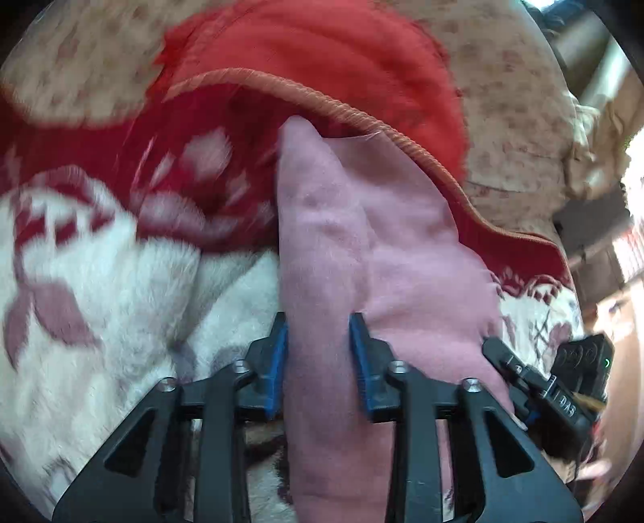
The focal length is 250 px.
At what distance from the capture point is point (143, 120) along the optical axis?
0.138 m

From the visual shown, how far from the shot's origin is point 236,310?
0.420 feet

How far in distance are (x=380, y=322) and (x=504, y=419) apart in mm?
88

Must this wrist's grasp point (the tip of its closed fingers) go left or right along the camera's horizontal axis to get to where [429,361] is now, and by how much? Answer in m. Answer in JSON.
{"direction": "right", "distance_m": 0.068}

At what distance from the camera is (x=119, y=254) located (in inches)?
4.06

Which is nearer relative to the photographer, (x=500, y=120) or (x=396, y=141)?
(x=396, y=141)

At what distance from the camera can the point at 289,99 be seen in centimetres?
14.7

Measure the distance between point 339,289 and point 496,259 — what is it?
421 millimetres

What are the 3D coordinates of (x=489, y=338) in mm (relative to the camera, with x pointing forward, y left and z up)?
(170, -146, -64)

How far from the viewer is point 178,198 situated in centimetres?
11.2

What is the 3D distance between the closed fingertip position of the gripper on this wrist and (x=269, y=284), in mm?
39

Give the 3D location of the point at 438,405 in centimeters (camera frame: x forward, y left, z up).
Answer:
(6.4, -3.9, -4.6)

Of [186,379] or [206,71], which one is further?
[206,71]

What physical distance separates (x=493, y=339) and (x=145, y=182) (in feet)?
0.937

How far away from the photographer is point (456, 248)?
0.219m

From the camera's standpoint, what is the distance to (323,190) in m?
0.146

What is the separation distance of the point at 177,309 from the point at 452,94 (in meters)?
0.350

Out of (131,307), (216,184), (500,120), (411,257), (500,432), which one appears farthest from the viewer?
(500,120)

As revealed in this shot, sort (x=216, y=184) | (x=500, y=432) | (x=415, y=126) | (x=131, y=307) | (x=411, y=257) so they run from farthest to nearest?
(x=415, y=126), (x=411, y=257), (x=216, y=184), (x=131, y=307), (x=500, y=432)

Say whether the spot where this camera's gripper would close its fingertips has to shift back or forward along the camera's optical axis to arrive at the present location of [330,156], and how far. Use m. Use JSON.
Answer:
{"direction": "forward", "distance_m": 0.026}

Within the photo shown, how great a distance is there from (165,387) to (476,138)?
0.530 m

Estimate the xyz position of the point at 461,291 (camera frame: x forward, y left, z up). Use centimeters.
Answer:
(18.2, -11.8, -2.3)

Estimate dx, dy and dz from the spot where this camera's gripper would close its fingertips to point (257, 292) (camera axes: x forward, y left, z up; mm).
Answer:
(8, 35, 18)

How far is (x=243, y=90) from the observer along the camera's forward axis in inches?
5.35

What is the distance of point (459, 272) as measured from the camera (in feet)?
0.640
